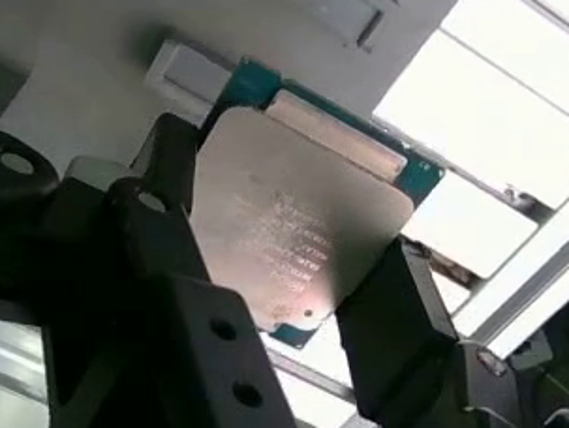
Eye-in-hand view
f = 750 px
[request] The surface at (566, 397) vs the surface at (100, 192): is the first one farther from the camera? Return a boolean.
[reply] True
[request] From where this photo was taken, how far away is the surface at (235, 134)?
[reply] Close to 13.4 centimeters.
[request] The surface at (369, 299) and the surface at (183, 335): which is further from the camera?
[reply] The surface at (369, 299) is deeper.
